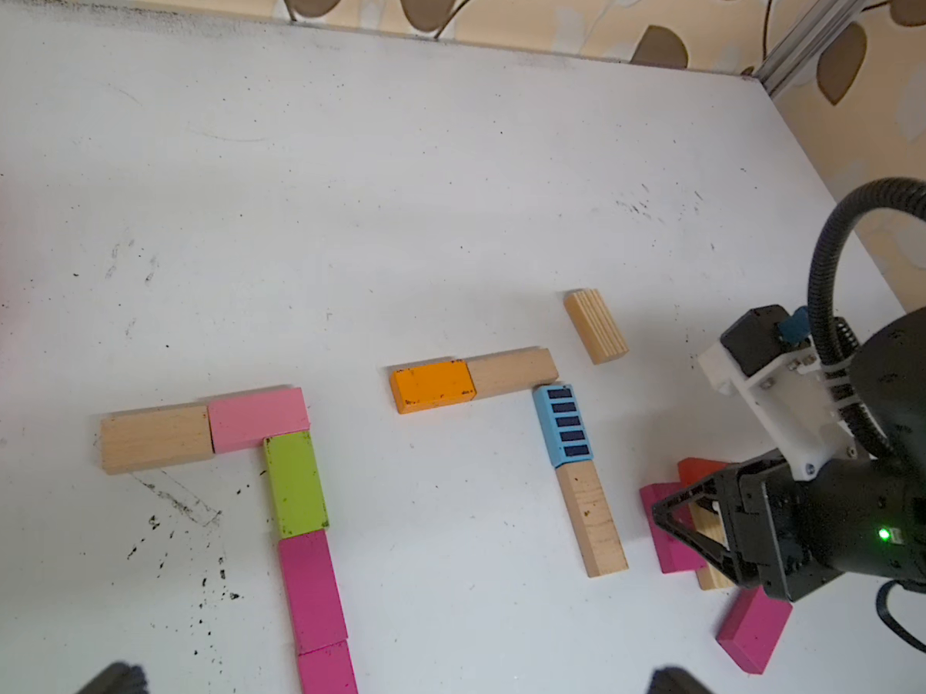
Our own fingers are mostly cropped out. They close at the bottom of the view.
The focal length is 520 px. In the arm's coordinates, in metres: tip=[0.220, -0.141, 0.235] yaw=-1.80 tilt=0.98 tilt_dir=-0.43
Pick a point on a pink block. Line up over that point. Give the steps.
Pink block: at (327, 675)
Spot straight below the gripper: (287, 689)
Gap right in the image ~ 0.020 m
Gap up in the image ~ 0.006 m
Image right, in the arm's axes = (cos(yaw), sin(yaw)) = (cos(-1.80), sin(-1.80)) = (-0.227, -0.974)
Image up, in the arm's axes = (-sin(yaw), cos(yaw)) = (0.974, -0.227)
Move = gap right * image right + gap up * image up = 0.020 * (-0.227, -0.974) + 0.006 * (0.974, -0.227) = (0.001, -0.021) m
New position = tip + move = (0.220, -0.141) + (0.001, -0.021) = (0.221, -0.162) m
Distance to move = sqrt(0.001**2 + (-0.021)**2) = 0.021 m
Lined up before moving (within 0.02 m)? 0.021 >= 0.02, so no
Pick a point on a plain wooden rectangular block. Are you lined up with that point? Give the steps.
Plain wooden rectangular block: at (142, 438)
Spot straight below the gripper: (287, 689)
Gap right in the image ~ -0.098 m
Gap up in the image ~ 0.123 m
Image right, in the arm's axes = (cos(yaw), sin(yaw)) = (cos(-1.80), sin(-1.80)) = (-0.227, -0.974)
Image up, in the arm's axes = (-sin(yaw), cos(yaw)) = (0.974, -0.227)
Move = gap right * image right + gap up * image up = -0.098 * (-0.227, -0.974) + 0.123 * (0.974, -0.227) = (0.142, 0.068) m
New position = tip + move = (0.220, -0.141) + (0.142, 0.068) = (0.362, -0.073) m
Distance to move = sqrt(0.142**2 + 0.068**2) = 0.157 m
Lined up (within 0.02 m)? 0.157 >= 0.02, so no
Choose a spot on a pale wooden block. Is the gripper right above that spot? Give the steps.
Pale wooden block: at (589, 313)
Spot straight below the gripper: (287, 689)
Gap right in the image ~ 0.224 m
Gap up in the image ~ 0.261 m
Image right, in the arm's axes = (cos(yaw), sin(yaw)) = (cos(-1.80), sin(-1.80)) = (-0.227, -0.974)
Image up, in the arm's axes = (-sin(yaw), cos(yaw)) = (0.974, -0.227)
Move = gap right * image right + gap up * image up = 0.224 * (-0.227, -0.974) + 0.261 * (0.974, -0.227) = (0.203, -0.277) m
New position = tip + move = (0.220, -0.141) + (0.203, -0.277) = (0.423, -0.418) m
Distance to move = sqrt(0.203**2 + (-0.277)**2) = 0.343 m
Lined up (within 0.02 m)? 0.343 >= 0.02, so no
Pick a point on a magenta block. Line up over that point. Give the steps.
Magenta block: at (753, 624)
Spot straight below the gripper: (287, 689)
Gap right in the image ~ 0.314 m
Gap up in the image ~ 0.034 m
Image right, in the arm's axes = (cos(yaw), sin(yaw)) = (cos(-1.80), sin(-1.80)) = (-0.227, -0.974)
Image up, in the arm's axes = (-sin(yaw), cos(yaw)) = (0.974, -0.227)
Move = gap right * image right + gap up * image up = 0.314 * (-0.227, -0.974) + 0.034 * (0.974, -0.227) = (-0.038, -0.314) m
New position = tip + move = (0.220, -0.141) + (-0.038, -0.314) = (0.182, -0.455) m
Distance to move = sqrt((-0.038)**2 + (-0.314)**2) = 0.316 m
Lined up before moving (within 0.02 m)? 0.316 >= 0.02, so no
